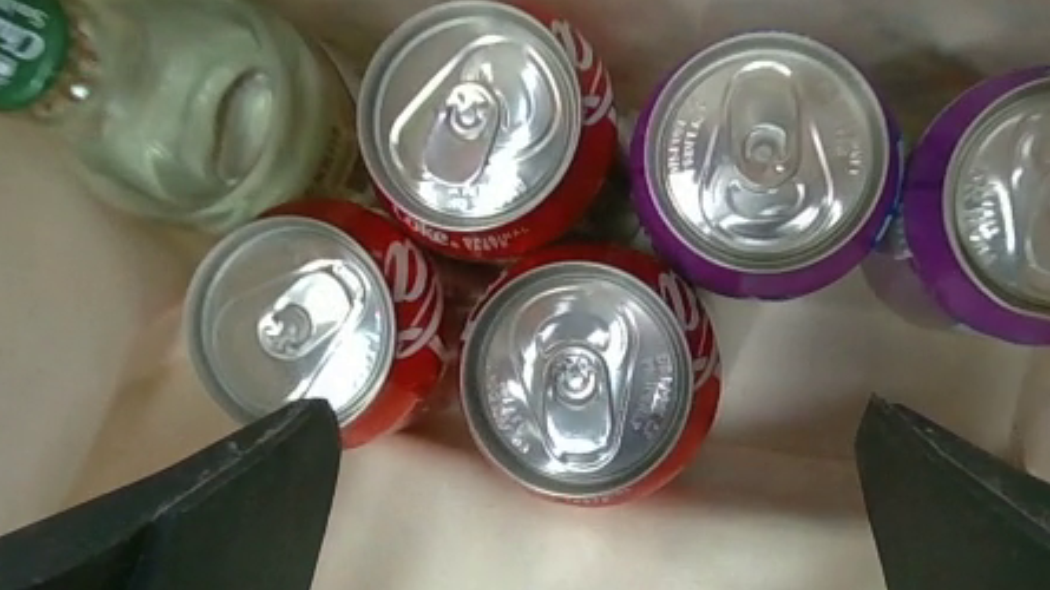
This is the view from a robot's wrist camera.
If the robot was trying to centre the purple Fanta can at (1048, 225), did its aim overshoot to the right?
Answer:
No
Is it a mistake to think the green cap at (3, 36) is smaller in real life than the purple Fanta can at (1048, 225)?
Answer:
No
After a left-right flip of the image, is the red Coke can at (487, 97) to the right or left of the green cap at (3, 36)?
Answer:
Left
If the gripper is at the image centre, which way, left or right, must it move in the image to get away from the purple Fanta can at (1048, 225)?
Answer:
Left
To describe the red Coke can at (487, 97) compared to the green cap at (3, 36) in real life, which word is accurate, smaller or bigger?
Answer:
Bigger
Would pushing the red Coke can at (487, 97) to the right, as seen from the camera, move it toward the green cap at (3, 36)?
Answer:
No
